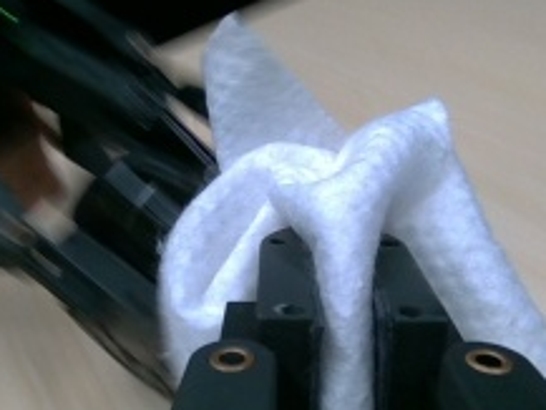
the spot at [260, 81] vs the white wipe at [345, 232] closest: the white wipe at [345, 232]
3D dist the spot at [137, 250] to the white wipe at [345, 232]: 75 millimeters
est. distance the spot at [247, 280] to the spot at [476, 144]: 271 millimeters
